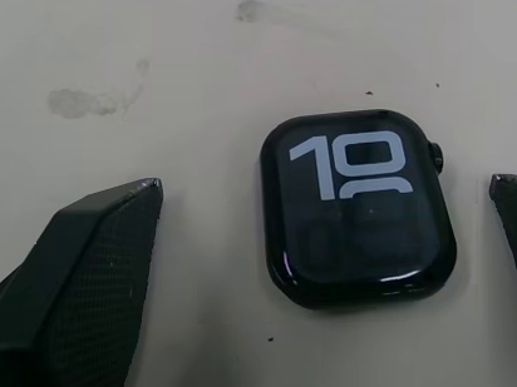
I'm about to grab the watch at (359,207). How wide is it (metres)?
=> 0.035 metres.
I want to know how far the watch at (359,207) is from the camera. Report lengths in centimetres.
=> 9.3 centimetres.
